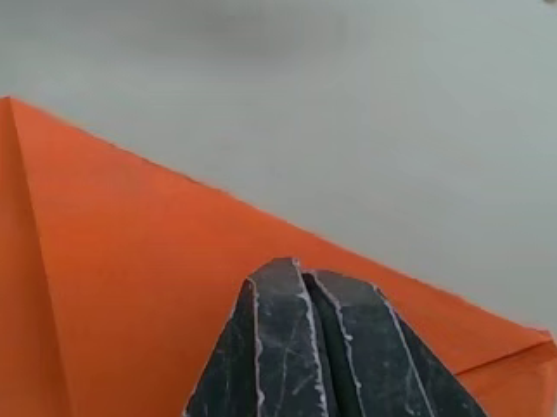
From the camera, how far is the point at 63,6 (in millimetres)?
145

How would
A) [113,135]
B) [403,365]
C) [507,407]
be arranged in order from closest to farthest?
[403,365], [507,407], [113,135]

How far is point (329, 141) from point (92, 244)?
4.9 centimetres

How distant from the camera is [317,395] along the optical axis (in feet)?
0.213

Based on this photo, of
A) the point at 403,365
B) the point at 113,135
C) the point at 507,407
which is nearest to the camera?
the point at 403,365

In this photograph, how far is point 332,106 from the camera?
13.5 cm

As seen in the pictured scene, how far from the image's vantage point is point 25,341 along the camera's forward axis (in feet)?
0.324

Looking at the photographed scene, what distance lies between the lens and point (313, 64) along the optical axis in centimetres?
14.1

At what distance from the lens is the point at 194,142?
129 mm

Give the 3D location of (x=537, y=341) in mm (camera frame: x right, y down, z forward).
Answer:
(41, 21, 108)

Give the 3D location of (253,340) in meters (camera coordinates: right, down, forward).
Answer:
(-0.003, 0.014, 0.073)

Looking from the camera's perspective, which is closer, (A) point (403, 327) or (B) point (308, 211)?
(A) point (403, 327)

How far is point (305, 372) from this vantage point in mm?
67

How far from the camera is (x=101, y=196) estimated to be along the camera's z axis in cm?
11.4

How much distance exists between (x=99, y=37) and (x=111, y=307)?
65mm

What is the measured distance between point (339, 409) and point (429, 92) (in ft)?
0.293

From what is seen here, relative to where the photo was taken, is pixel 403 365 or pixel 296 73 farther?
pixel 296 73

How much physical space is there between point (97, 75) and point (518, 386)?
0.316ft

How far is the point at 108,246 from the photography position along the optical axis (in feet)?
0.356

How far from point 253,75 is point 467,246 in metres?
0.055

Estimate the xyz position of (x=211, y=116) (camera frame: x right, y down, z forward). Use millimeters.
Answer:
(-13, -18, 132)

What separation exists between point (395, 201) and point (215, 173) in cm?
3.3

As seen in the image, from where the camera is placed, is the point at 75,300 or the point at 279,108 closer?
the point at 75,300
